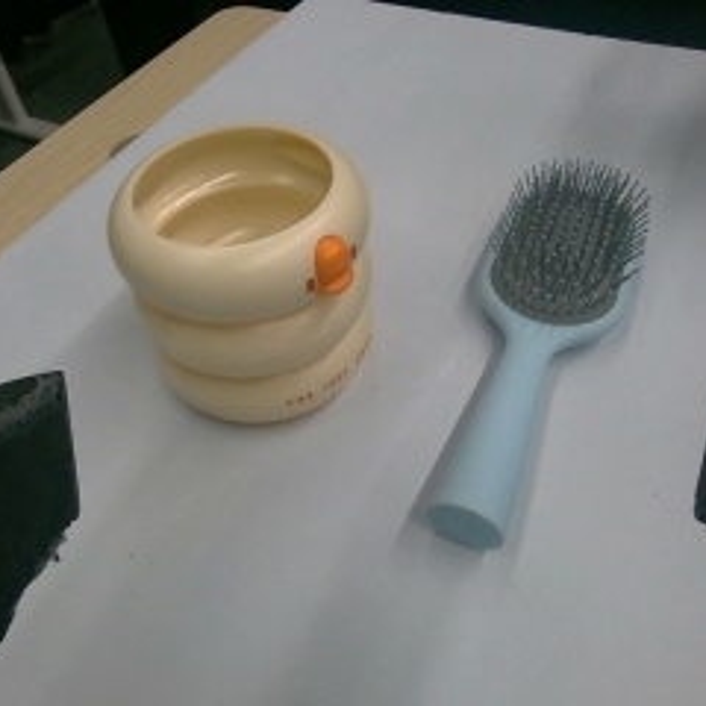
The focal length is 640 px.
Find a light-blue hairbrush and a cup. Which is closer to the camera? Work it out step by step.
Light-blue hairbrush: at (542, 339), depth ≈ 28.9 cm
Cup: at (242, 289), depth ≈ 22.5 cm
Compare the depths: 22.5 < 28.9
Closer to the camera: cup
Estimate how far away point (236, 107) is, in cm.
47.4
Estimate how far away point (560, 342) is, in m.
0.290
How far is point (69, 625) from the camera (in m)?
0.240
